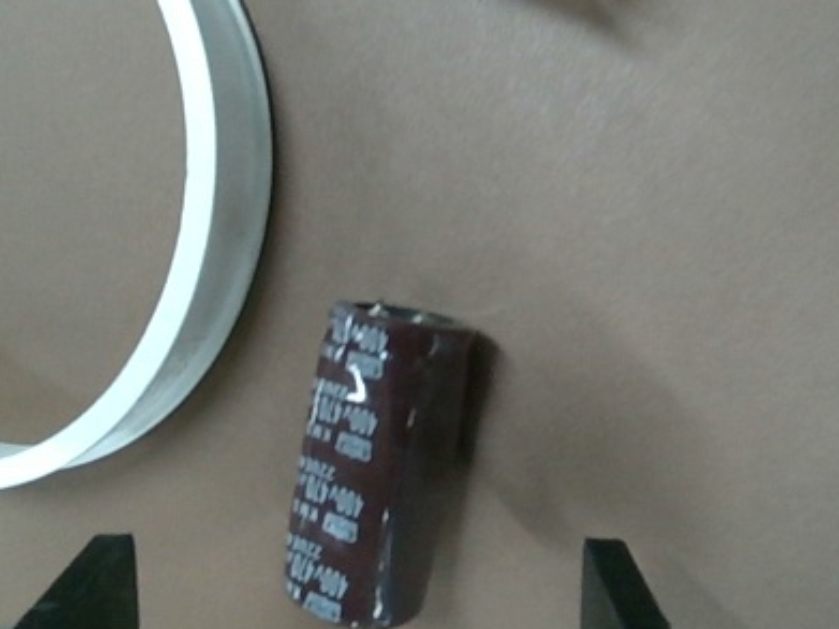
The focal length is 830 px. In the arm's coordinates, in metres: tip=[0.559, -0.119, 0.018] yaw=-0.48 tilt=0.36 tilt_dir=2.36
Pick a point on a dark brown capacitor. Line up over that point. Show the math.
Dark brown capacitor: pixel (378, 462)
Where the gripper would land: (358, 590)
Error right in the picture: about 0.005 m
Error up in the picture: about 0.026 m
Picture right, in the arm's axes = (cos(yaw), sin(yaw)) = (cos(-0.48), sin(-0.48)) = (0.887, -0.462)
Picture up, in the arm's axes = (-sin(yaw), cos(yaw)) = (0.462, 0.887)
Move = error right * picture right + error up * picture up = 0.005 * (0.887, -0.462) + 0.026 * (0.462, 0.887) = (0.016, 0.021) m
Target = tip + move = (0.559, -0.119) + (0.016, 0.021) = (0.575, -0.098) m
Distance to move = sqrt(0.016^2 + 0.021^2) = 0.026 m
Lined up before moving (within 0.02 m)? 0.026 >= 0.02, so no
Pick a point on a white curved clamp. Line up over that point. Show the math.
White curved clamp: pixel (192, 245)
Where the gripper would land: (358, 590)
Error right in the picture: about -0.037 m
Error up in the picture: about 0.070 m
Picture right, in the arm's axes = (cos(yaw), sin(yaw)) = (cos(-0.48), sin(-0.48)) = (0.887, -0.462)
Picture up, in the arm's axes = (-sin(yaw), cos(yaw)) = (0.462, 0.887)
Move = error right * picture right + error up * picture up = -0.037 * (0.887, -0.462) + 0.070 * (0.462, 0.887) = (0.000, 0.079) m
Target = tip + move = (0.559, -0.119) + (0.000, 0.079) = (0.559, -0.040) m
Distance to move = sqrt(0.000^2 + 0.079^2) = 0.079 m
Lined up before moving (within 0.02 m)? 0.079 >= 0.02, so no
